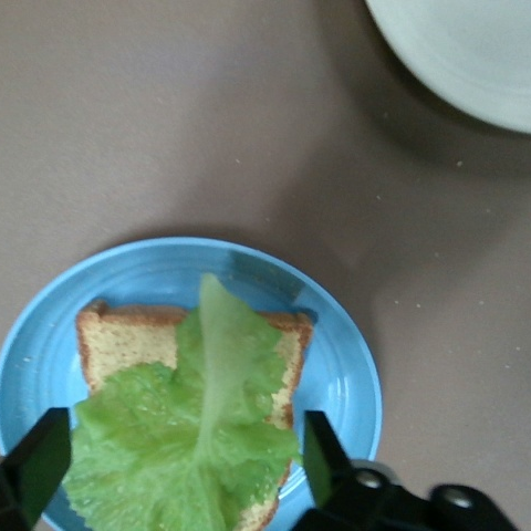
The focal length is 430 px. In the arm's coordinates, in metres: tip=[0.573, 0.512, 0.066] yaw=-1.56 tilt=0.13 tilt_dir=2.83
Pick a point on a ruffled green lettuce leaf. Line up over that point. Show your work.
Ruffled green lettuce leaf: at (196, 433)
Spot straight below the gripper: (191, 423)
Offset right in the picture ≈ 0.003 m
Offset up in the picture ≈ 0.004 m
Picture right, in the arm's axes = (cos(yaw), sin(yaw)) = (cos(-1.56), sin(-1.56)) = (0.011, -1.000)
Picture up, in the arm's axes = (-sin(yaw), cos(yaw)) = (1.000, 0.011)
Move = offset right × picture right + offset up × picture up = 0.003 × (0.011, -1.000) + 0.004 × (1.000, 0.011) = (0.004, -0.003) m
New position = tip + move = (0.573, 0.512) + (0.004, -0.003) = (0.577, 0.509) m
Length of the move = √(0.004² + (-0.003)²) = 0.005 m
Lined up before the move (within 0.02 m)? 0.005 < 0.02, so yes
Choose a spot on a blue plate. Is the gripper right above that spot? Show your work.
Blue plate: at (41, 354)
Spot straight below the gripper: (191, 423)
Offset right in the picture ≈ -0.082 m
Offset up in the picture ≈ 0.003 m
Picture right, in the arm's axes = (cos(yaw), sin(yaw)) = (cos(-1.56), sin(-1.56)) = (0.011, -1.000)
Picture up, in the arm's axes = (-sin(yaw), cos(yaw)) = (1.000, 0.011)
Move = offset right × picture right + offset up × picture up = -0.082 × (0.011, -1.000) + 0.003 × (1.000, 0.011) = (0.002, 0.082) m
New position = tip + move = (0.573, 0.512) + (0.002, 0.082) = (0.575, 0.594) m
Length of the move = √(0.002² + 0.082²) = 0.082 m
Lined up (within 0.02 m)? 0.082 ≥ 0.02, so no
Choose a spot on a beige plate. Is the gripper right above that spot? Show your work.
Beige plate: at (482, 56)
Spot straight below the gripper: (191, 423)
Offset right in the picture ≈ 0.125 m
Offset up in the picture ≈ 0.142 m
Picture right, in the arm's axes = (cos(yaw), sin(yaw)) = (cos(-1.56), sin(-1.56)) = (0.011, -1.000)
Picture up, in the arm's axes = (-sin(yaw), cos(yaw)) = (1.000, 0.011)
Move = offset right × picture right + offset up × picture up = 0.125 × (0.011, -1.000) + 0.142 × (1.000, 0.011) = (0.143, -0.123) m
New position = tip + move = (0.573, 0.512) + (0.143, -0.123) = (0.716, 0.389) m
Length of the move = √(0.143² + (-0.123)²) = 0.189 m
Lined up (within 0.02 m)? 0.189 ≥ 0.02, so no
